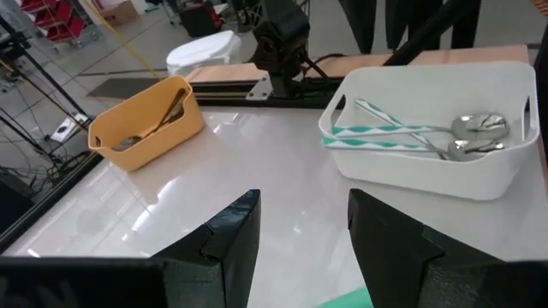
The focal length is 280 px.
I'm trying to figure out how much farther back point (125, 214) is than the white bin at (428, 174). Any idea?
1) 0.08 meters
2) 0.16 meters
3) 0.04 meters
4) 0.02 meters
2

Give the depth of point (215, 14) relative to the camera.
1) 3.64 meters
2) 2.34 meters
1

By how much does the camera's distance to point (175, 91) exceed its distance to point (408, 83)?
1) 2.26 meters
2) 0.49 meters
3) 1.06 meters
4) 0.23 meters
4

